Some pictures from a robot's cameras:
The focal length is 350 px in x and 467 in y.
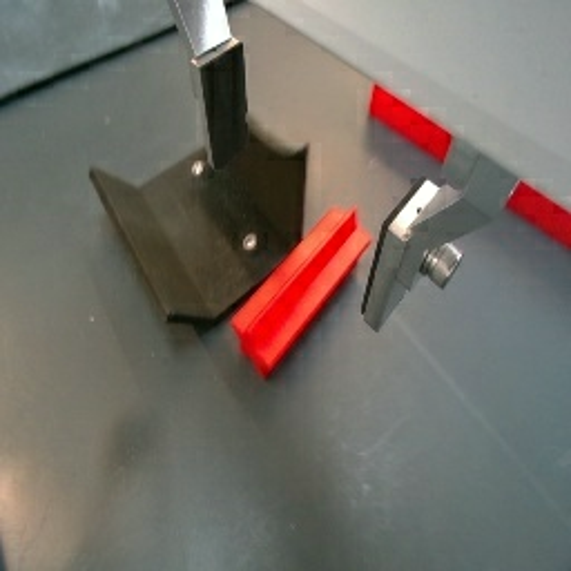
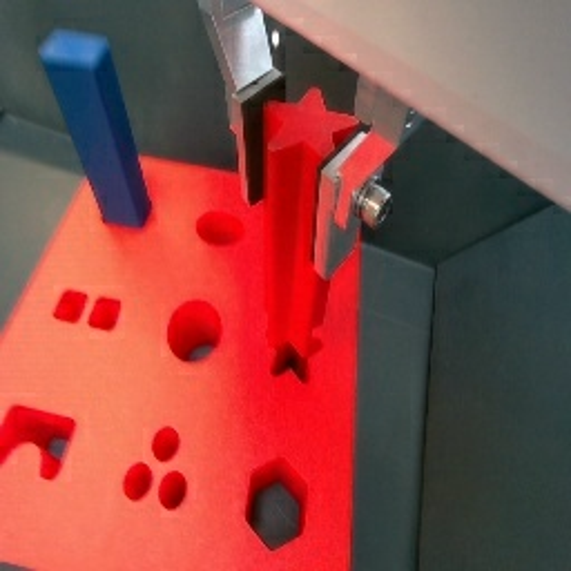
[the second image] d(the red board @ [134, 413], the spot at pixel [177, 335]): 5 cm
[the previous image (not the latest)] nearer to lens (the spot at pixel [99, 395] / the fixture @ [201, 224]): the spot at pixel [99, 395]
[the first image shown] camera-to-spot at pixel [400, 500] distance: 19 cm
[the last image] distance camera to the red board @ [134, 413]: 21 cm
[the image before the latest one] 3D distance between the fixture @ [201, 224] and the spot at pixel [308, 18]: 20 cm
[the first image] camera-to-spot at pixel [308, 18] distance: 8 cm
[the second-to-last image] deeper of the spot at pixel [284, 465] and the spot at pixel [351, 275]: the spot at pixel [351, 275]
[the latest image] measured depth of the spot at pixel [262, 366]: 22 cm
